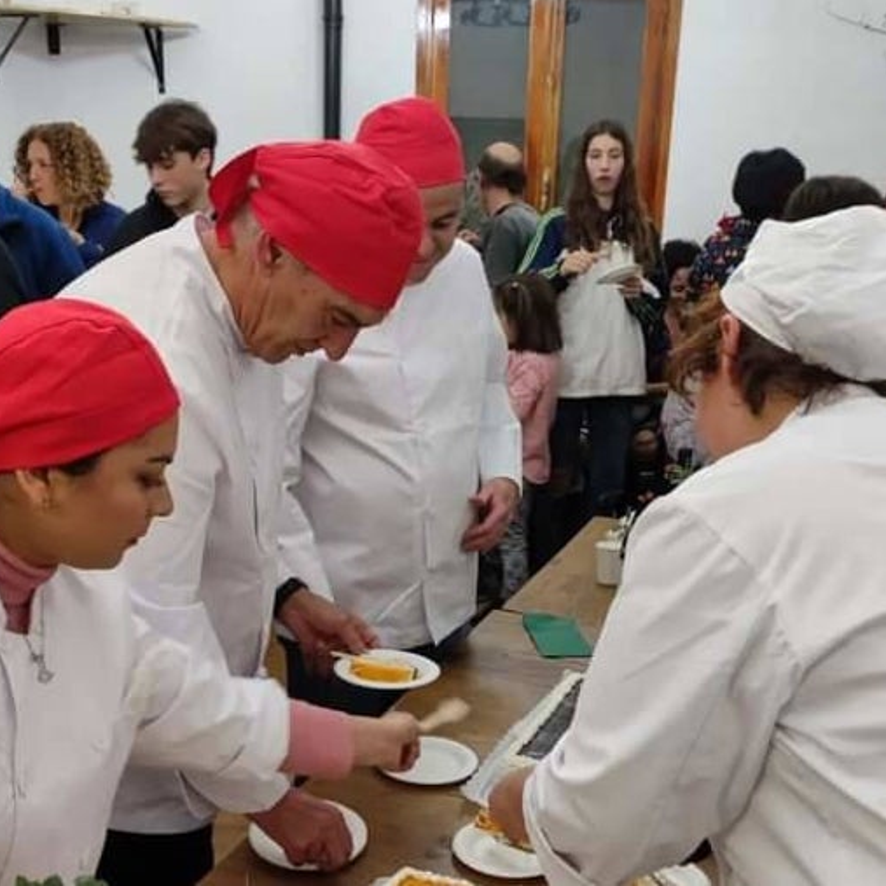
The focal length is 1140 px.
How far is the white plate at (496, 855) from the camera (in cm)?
139.3
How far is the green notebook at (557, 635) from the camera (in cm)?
209.8
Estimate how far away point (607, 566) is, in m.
2.44
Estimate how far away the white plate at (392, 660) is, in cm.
176.7
